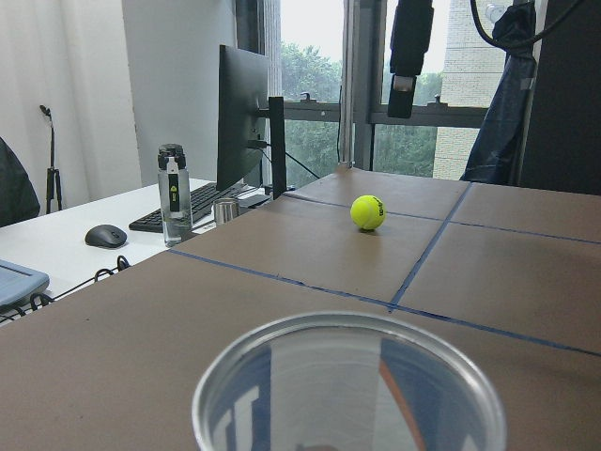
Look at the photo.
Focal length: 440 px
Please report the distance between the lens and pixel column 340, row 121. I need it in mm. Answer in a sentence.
Pixel column 340, row 121 sits about 1369 millimeters away.
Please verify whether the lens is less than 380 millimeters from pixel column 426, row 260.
No
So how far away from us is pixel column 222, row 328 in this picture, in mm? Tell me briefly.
525 millimeters or so.
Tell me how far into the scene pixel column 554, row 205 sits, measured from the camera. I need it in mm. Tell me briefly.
About 1039 millimeters from the camera.
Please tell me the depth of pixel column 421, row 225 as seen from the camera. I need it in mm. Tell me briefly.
Approximately 895 millimeters.
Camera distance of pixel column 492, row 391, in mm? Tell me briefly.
Looks like 422 millimeters.
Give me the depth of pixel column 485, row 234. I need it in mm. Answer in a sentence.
It's roughly 845 millimeters from the lens.
